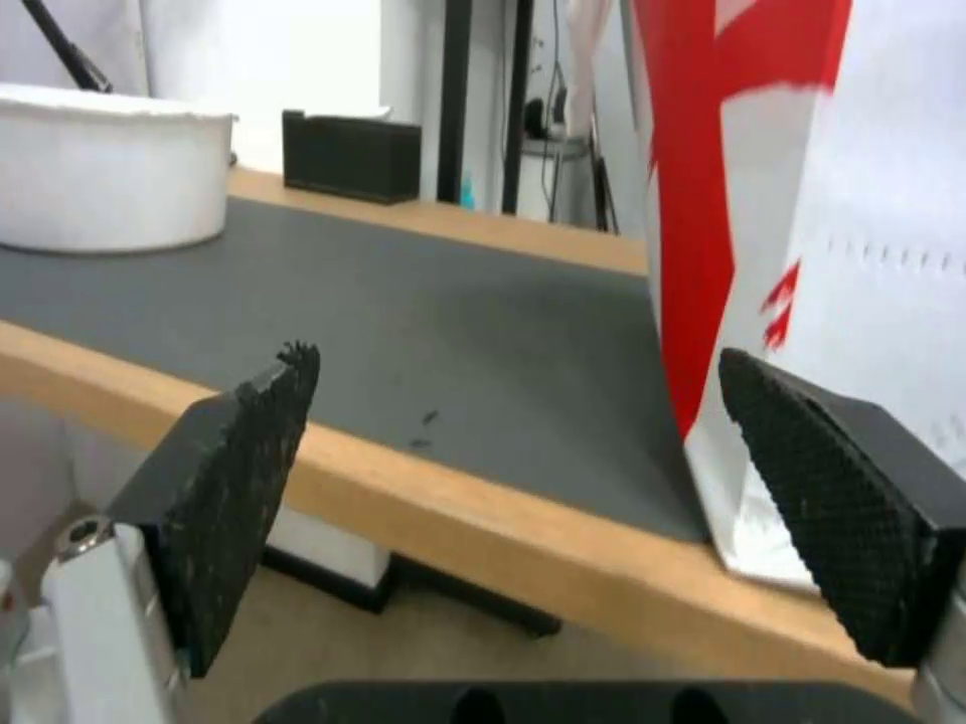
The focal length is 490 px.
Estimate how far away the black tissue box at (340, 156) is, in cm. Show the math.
Physical size ≈ 22.8 cm
Edge pixels: (284, 150), (420, 166)
Size in pixels = sqrt((420 - 284)^2 + (166 - 150)^2) = 137 px
Distance from the camera = focal length * physical size / size in pixels = 490 * 22.8 / 137 = 81.5 cm
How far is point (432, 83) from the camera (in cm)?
107.9
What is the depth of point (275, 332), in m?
0.333
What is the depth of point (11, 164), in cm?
37.8
